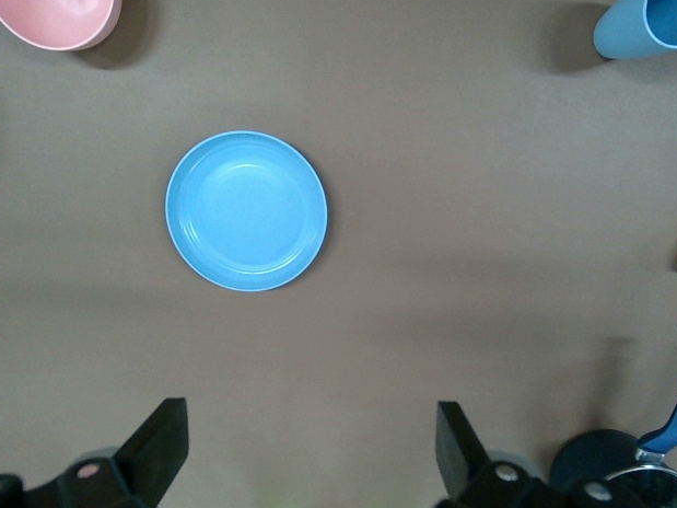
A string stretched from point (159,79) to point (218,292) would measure 27.5 cm.
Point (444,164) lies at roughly 53.0 cm from the camera.
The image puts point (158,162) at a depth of 53.2 cm.
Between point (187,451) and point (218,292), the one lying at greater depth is point (218,292).
